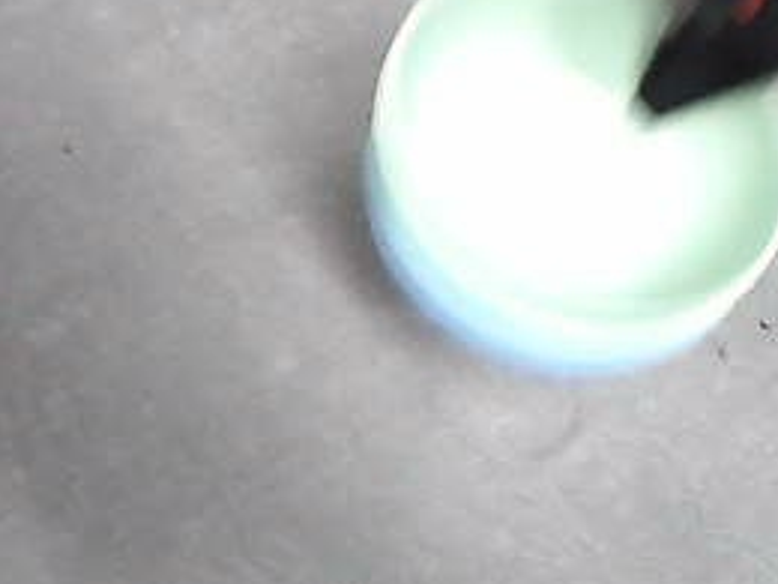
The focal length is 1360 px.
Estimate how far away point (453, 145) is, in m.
0.495
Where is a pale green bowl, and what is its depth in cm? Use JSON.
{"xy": [570, 229], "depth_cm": 50.3}
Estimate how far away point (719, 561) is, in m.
0.535
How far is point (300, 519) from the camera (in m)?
0.524
